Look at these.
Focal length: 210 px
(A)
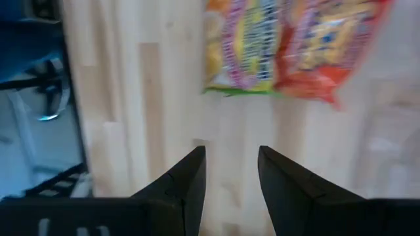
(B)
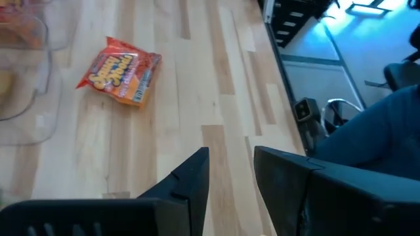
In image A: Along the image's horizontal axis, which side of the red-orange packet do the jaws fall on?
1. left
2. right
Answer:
1
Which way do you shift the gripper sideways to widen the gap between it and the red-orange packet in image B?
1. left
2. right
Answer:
2
